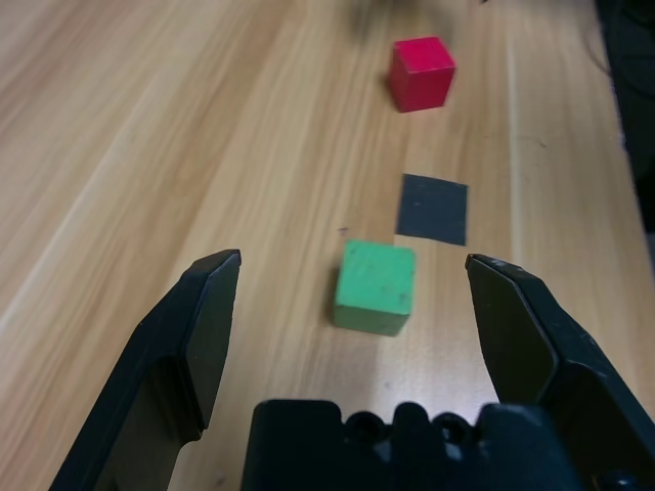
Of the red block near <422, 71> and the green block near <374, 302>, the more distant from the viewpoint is the red block.
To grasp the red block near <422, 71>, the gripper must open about 5.0 cm.
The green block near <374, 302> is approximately 3.7 cm in width.
